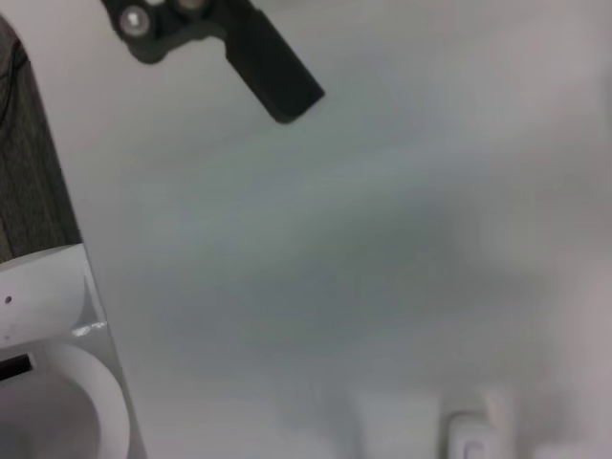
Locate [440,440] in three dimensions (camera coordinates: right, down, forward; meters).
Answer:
(0.043, 0.070, 0.195)

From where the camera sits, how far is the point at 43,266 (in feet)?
2.412

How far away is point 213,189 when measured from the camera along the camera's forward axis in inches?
8.19

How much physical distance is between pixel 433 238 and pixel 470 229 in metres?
0.013

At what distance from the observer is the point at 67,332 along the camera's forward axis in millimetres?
688

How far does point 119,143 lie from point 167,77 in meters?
0.030

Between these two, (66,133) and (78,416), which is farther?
(78,416)

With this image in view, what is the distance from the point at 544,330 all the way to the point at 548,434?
0.111 ft

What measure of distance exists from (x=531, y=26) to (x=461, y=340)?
0.109m

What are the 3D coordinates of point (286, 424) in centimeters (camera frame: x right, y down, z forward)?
(-0.9, 6.7, 20.1)

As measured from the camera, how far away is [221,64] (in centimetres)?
21.0

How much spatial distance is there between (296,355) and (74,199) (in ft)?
0.326

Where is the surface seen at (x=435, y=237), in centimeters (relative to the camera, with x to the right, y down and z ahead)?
(4.2, 0.2, 19.8)

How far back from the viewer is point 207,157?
209 millimetres

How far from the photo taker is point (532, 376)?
7.60 inches

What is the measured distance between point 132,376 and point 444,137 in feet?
0.454

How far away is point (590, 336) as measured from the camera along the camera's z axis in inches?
7.56

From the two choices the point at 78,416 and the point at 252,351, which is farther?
the point at 78,416

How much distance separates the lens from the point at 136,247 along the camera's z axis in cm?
21.0

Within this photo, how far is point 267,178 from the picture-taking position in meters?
0.206

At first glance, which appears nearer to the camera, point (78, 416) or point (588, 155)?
point (588, 155)
